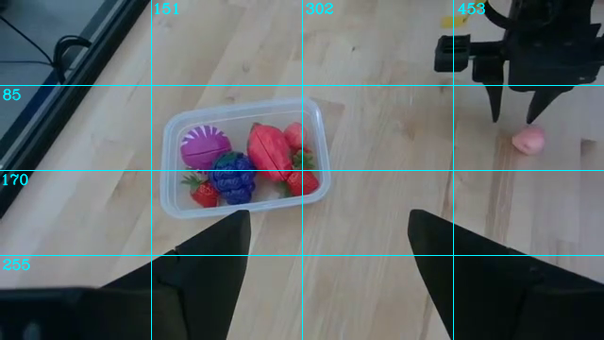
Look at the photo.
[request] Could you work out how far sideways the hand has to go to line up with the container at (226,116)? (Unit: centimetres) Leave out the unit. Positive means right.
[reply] -10
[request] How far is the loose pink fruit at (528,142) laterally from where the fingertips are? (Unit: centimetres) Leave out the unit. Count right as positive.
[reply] 25
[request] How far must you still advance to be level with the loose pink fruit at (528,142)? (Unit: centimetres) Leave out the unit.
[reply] 25
